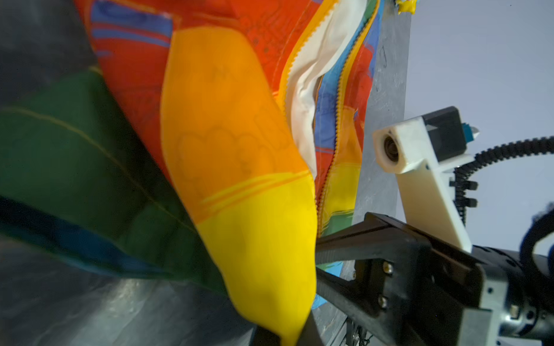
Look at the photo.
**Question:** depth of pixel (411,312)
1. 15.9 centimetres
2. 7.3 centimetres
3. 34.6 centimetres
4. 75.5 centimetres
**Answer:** 2. 7.3 centimetres

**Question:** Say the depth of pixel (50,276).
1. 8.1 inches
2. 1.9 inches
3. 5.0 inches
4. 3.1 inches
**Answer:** 4. 3.1 inches

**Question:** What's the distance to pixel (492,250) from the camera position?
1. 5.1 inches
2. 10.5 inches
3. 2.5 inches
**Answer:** 1. 5.1 inches

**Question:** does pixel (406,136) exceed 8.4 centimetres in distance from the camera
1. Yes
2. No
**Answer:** 1. Yes

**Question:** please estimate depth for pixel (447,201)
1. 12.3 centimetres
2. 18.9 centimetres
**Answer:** 1. 12.3 centimetres

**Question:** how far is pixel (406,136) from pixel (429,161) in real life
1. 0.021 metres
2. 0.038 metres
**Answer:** 1. 0.021 metres

